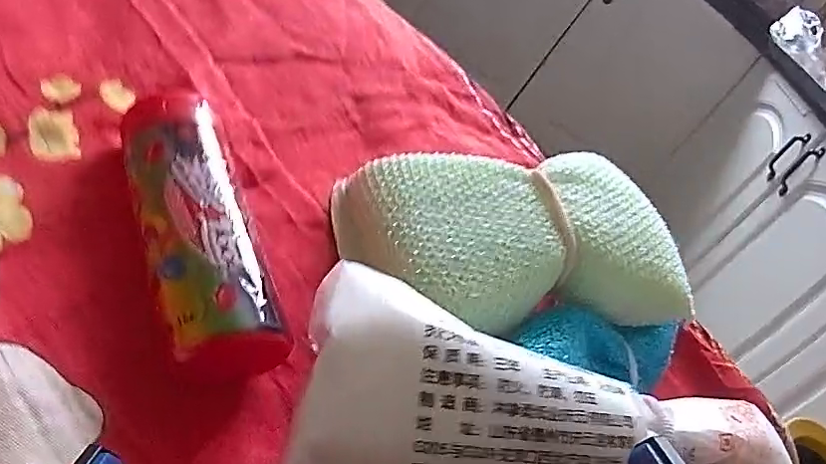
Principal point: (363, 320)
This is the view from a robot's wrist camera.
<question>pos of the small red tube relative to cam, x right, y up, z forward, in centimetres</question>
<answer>(-3.9, 0.2, 14.8)</answer>
